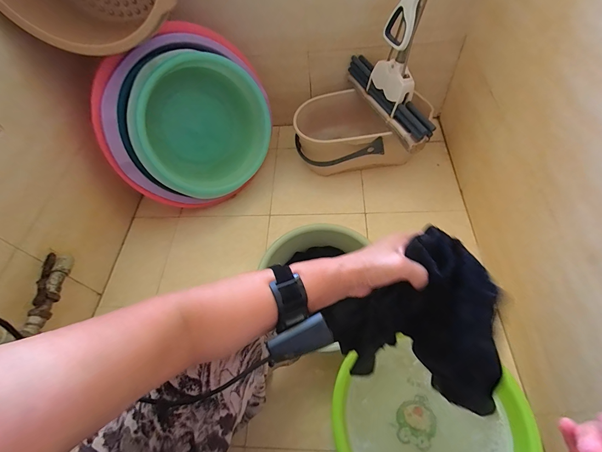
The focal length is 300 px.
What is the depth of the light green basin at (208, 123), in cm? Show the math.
Edge pixels: (199, 51), (199, 199)
True span ≈ 43.9 cm
Span in the image = 199 - 51 = 148 px
Depth = focal length * true span / span in the image = 300 * 43.9 / 148 = 89.0 cm
